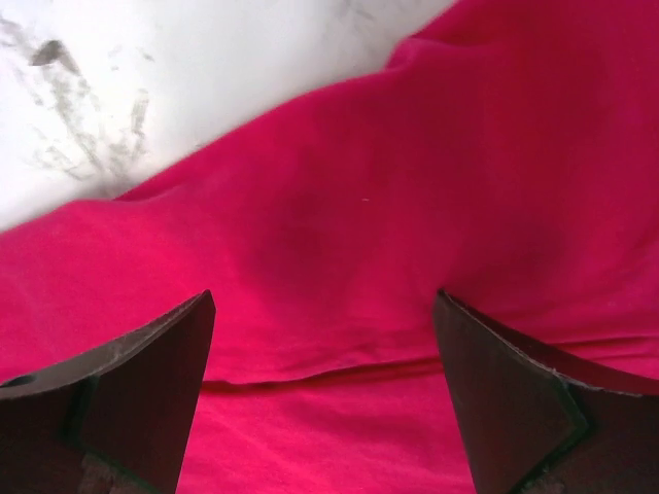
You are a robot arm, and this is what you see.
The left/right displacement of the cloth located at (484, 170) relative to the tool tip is 2 in to the right.
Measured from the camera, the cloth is 5 in away.
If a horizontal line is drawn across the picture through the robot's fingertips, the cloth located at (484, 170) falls above it.
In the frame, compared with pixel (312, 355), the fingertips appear higher.
